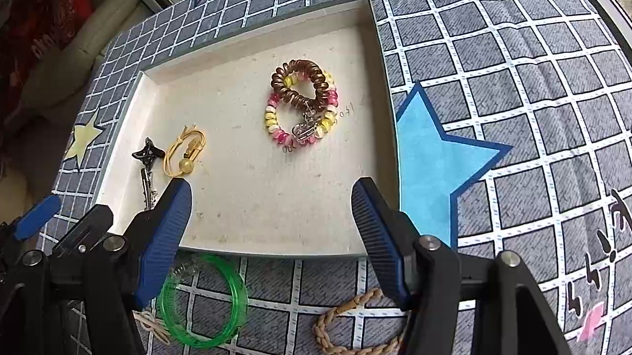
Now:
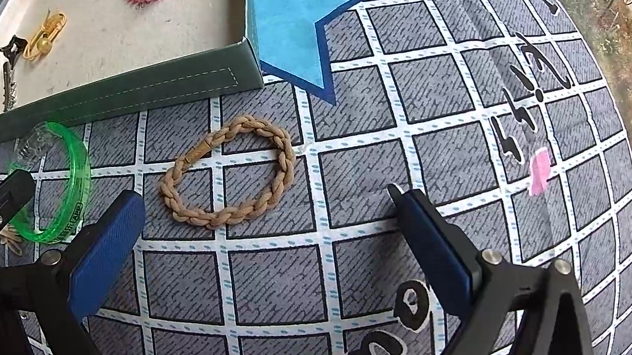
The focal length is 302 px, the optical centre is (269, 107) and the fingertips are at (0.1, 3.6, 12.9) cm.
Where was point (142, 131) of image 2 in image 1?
[297, 278]
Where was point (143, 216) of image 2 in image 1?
[295, 342]
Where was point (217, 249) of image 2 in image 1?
out of view
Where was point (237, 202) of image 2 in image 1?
[370, 342]
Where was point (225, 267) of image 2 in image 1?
out of view
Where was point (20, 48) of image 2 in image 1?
[156, 155]
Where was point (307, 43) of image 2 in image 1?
[442, 218]
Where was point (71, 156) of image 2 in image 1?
[231, 287]
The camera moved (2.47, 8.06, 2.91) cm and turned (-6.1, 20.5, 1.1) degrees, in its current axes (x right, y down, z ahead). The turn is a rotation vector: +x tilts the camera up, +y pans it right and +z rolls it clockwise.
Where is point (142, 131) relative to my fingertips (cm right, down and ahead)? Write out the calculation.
Match in image 1: (297, 278)
Lens distortion: too large to triangulate
Estimated depth ≈ 15.1 cm
Right of the camera ≈ -6.8 cm
Down from the camera ≈ 1.3 cm
From the fingertips = (right, down, depth) - fingertips = (-6.8, 1.3, 15.1) - (0.1, 3.6, 12.9) = (-6.9, -2.3, 2.2) cm
Would the fingertips close on that exact spot? no
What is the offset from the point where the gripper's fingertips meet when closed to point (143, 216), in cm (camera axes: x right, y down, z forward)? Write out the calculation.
Match in image 1: (295, 342)
Lens distortion: too large to triangulate
Estimated depth ≈ 11.1 cm
Right of the camera ≈ -5.2 cm
Down from the camera ≈ 4.5 cm
From the fingertips = (right, down, depth) - fingertips = (-5.2, 4.5, 11.1) - (0.1, 3.6, 12.9) = (-5.3, 0.9, -1.8) cm
Would the fingertips close on that exact spot? no
